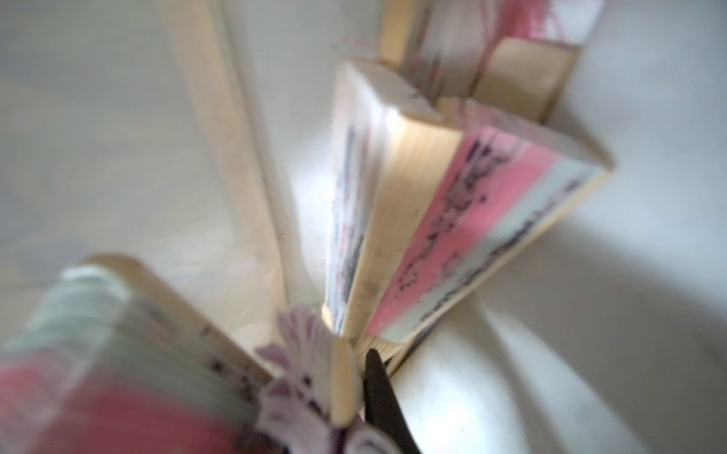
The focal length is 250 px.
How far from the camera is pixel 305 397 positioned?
0.068 metres

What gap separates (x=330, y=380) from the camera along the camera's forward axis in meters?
0.077

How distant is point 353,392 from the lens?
7.4cm

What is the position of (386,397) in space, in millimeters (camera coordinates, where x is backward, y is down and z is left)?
(-71, 45, -9)

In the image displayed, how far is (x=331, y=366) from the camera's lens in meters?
0.078

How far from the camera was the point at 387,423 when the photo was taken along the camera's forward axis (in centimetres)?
6.3

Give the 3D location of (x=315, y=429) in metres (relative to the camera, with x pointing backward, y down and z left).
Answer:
(-0.062, 0.047, 0.010)

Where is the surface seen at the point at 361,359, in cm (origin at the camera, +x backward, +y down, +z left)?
(-10.0, 5.0, -0.3)

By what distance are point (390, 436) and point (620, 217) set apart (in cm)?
7.1

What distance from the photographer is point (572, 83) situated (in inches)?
2.53

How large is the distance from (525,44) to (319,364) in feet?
0.312

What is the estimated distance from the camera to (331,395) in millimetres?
71

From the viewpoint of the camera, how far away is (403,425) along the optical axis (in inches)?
2.45

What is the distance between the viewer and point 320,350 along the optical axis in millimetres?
81
